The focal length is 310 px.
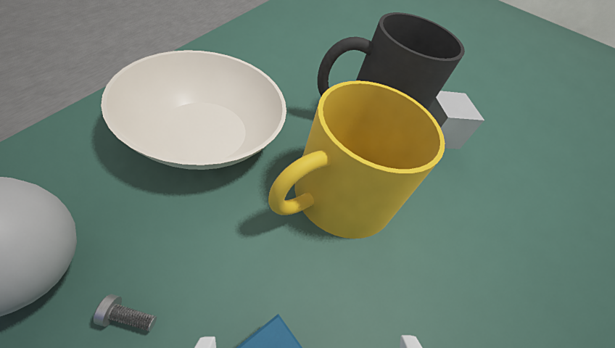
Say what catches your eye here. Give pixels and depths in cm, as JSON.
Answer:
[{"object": "mug", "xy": [353, 180], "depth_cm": 18.5}, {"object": "bolt", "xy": [121, 314], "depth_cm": 16.4}, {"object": "bowl", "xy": [194, 109], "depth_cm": 27.8}, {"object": "cube", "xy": [455, 117], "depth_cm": 29.2}]

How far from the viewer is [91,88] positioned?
4.619 feet

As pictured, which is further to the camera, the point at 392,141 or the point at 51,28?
the point at 51,28

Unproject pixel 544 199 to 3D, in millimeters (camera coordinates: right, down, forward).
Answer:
(235, 25, 310)

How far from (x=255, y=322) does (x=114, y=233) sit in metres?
0.106

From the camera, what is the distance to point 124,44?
5.429ft

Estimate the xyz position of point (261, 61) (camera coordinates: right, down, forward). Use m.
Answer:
(-0.052, -0.127, 0.353)

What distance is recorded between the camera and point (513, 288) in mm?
237

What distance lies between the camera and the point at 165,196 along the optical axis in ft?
0.731

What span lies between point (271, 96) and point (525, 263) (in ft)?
0.827

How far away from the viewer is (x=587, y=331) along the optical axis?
0.228 meters

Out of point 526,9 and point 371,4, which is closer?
point 371,4

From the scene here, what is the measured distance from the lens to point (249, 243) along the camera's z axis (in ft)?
0.704

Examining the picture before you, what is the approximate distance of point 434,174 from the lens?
0.978 ft

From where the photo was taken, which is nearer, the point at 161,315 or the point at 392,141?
the point at 161,315

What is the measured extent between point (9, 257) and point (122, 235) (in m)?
0.069

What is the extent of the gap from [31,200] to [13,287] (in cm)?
3.8

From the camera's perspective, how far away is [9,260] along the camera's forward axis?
131mm
